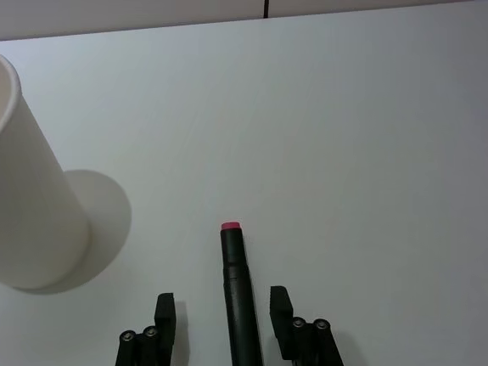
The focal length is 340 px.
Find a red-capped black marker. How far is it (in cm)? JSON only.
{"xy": [245, 347], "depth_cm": 17.7}
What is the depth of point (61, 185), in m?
0.179
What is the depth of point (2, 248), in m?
0.158
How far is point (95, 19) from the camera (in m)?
0.332
